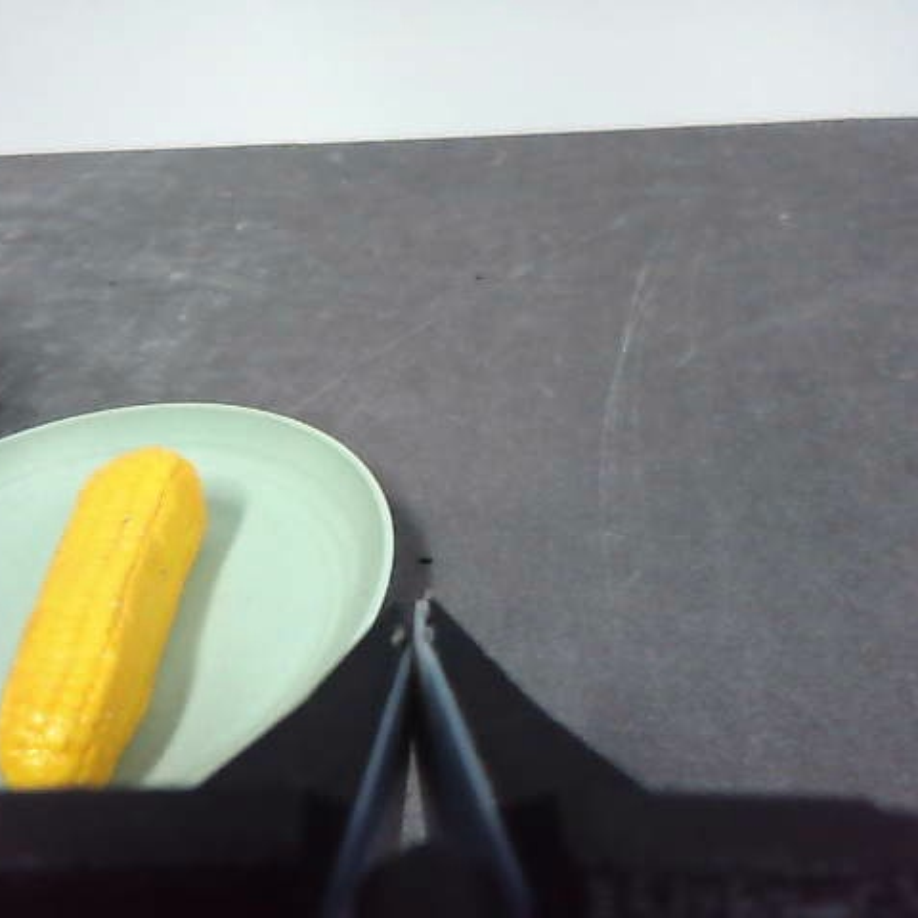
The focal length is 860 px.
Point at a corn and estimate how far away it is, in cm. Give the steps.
Position in the image: (79, 687)
Edges: (37, 600), (164, 644)
Size in pixels = sqrt((164 - 37)**2 + (644 - 600)**2) = 134 px
True size ~ 3.9 cm
Distance from the camera = focal length * true size / size in pixels = 860 * 3.9 / 134 = 25.0 cm
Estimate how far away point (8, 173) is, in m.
0.75
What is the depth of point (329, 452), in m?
0.33
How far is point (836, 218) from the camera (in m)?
0.54
